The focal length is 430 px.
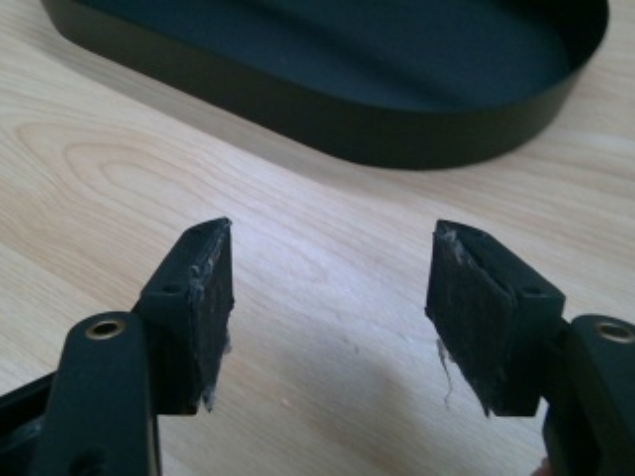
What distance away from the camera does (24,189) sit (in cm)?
16.5

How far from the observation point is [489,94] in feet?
0.630

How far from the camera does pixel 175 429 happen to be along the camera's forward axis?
0.118 m

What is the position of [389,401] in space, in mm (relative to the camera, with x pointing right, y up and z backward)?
(20, -46, -122)

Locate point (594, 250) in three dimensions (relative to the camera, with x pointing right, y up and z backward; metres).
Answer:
(0.093, -0.004, -0.149)

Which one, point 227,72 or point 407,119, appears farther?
point 227,72

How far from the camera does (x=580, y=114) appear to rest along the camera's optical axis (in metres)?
0.186

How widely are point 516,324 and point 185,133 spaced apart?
15.3 centimetres

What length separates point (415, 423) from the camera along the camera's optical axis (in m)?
0.119

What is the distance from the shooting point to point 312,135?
0.170 meters

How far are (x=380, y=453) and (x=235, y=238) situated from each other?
82mm

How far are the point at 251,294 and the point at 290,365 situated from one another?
0.089ft

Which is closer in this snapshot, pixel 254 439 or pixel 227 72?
pixel 254 439

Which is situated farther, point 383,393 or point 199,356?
point 383,393

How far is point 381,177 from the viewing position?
167mm

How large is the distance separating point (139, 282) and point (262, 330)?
46 millimetres

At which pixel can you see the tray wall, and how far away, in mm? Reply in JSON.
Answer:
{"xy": [354, 127], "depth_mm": 158}

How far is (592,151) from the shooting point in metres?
0.174
